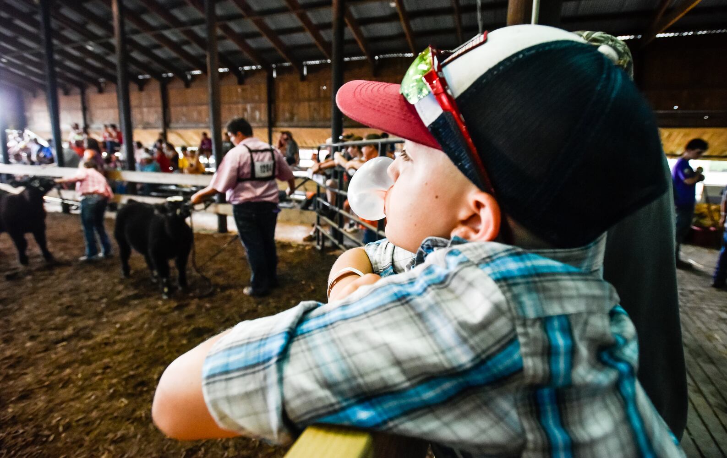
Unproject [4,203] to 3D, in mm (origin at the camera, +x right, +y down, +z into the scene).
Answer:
(-5304, -383, 5016)

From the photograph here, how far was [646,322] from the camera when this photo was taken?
94 centimetres

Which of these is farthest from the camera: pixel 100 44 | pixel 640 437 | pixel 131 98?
pixel 131 98

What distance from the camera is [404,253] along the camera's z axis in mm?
913

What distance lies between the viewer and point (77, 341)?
322cm

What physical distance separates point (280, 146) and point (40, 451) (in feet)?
29.7

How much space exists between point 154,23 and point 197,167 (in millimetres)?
6174

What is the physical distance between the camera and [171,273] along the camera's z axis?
4.96 meters

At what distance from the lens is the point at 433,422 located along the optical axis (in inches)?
17.2

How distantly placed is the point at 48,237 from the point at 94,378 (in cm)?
616

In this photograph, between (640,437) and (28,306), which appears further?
(28,306)

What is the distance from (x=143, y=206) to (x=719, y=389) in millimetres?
6154

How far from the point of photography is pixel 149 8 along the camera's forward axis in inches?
390

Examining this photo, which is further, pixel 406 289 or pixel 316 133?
pixel 316 133

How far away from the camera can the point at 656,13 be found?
8.18 meters

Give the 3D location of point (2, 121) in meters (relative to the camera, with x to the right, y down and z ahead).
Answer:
(-15.84, -4.73, 14.88)

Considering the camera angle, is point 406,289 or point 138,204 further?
point 138,204

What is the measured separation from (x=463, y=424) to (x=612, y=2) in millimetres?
11038

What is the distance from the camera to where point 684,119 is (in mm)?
9625

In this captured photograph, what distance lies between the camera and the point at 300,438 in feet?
1.43

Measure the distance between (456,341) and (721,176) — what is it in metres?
14.9

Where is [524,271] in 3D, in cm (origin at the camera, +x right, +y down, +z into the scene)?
(21, 6, 45)

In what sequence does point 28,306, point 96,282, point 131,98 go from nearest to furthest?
point 28,306, point 96,282, point 131,98
